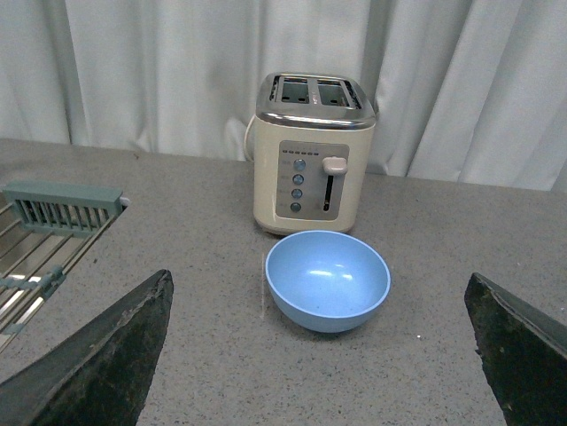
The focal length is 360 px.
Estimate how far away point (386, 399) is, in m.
0.317
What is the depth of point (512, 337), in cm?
7.9
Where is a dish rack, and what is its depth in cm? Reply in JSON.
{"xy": [51, 221], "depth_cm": 61.2}
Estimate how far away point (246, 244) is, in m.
0.496
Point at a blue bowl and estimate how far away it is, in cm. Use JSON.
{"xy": [328, 277], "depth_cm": 43.9}
